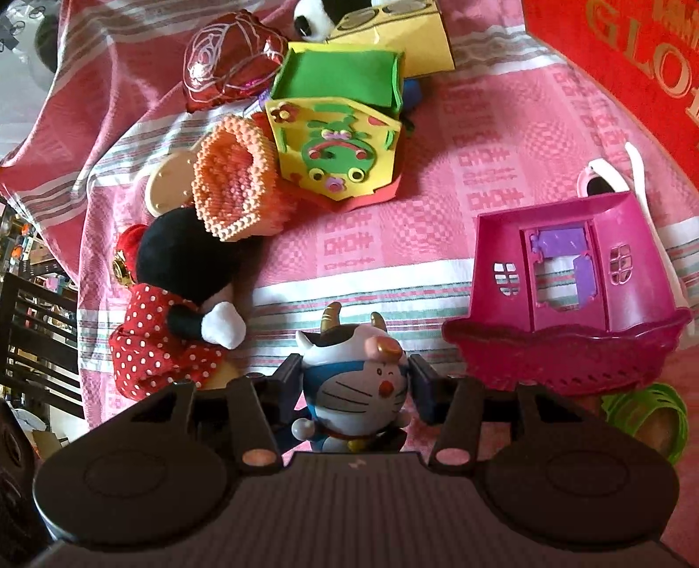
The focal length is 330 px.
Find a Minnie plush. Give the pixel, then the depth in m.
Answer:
(181, 301), 0.241 m

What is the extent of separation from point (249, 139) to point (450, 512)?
238 millimetres

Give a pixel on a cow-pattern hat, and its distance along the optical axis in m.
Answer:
[348,337], 0.128 m

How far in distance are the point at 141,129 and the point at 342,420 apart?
42.5cm

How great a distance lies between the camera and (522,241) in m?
0.180

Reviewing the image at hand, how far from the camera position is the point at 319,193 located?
248mm

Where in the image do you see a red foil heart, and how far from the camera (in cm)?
(229, 63), 29.0 cm

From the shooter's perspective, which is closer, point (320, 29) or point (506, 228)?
point (506, 228)

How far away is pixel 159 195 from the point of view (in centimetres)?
27.1

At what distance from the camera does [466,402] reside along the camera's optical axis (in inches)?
3.06

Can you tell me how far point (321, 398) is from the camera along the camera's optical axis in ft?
0.397

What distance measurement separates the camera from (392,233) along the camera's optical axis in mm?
235

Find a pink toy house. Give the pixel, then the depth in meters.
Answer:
(565, 288), 0.172 meters

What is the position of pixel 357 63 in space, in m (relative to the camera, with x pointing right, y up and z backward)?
(0.004, 0.137, -0.172)

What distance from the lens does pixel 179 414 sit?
69mm

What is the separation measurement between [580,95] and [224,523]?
0.328 m

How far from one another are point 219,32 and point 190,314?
0.308 meters

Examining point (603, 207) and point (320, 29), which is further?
point (320, 29)

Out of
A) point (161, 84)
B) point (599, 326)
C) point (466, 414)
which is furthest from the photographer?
point (161, 84)

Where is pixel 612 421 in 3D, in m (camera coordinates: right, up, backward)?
(0.148, -0.078, -0.130)

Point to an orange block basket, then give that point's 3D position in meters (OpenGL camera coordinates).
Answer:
(234, 191), at (-0.098, 0.078, -0.261)

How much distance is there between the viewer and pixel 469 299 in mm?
200
